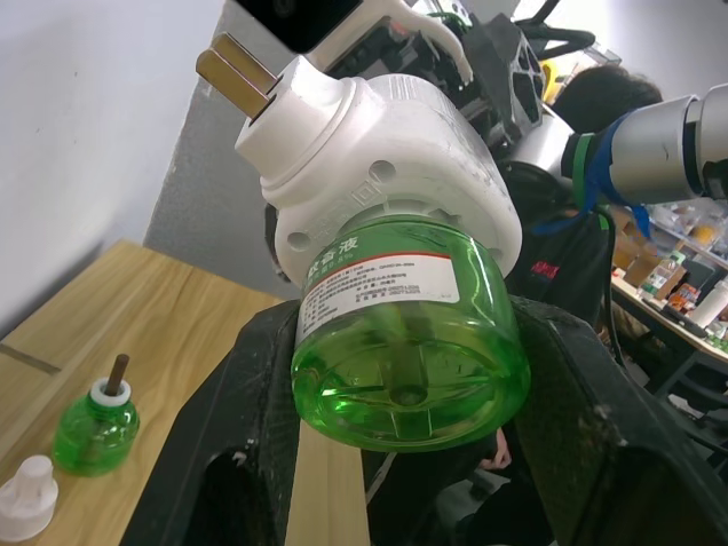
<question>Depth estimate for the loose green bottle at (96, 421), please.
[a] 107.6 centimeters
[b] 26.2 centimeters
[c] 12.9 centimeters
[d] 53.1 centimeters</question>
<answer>[b]</answer>
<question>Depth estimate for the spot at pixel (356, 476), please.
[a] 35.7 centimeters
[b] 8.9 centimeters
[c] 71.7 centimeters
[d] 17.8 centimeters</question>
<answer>[a]</answer>
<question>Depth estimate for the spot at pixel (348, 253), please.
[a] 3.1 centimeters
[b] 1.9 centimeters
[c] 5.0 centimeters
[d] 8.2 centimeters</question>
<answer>[d]</answer>
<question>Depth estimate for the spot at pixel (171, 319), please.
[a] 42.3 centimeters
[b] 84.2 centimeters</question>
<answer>[a]</answer>
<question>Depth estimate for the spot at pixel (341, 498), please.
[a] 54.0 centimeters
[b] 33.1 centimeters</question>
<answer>[b]</answer>
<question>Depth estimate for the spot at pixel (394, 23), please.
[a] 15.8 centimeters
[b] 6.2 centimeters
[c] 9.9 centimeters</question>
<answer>[a]</answer>
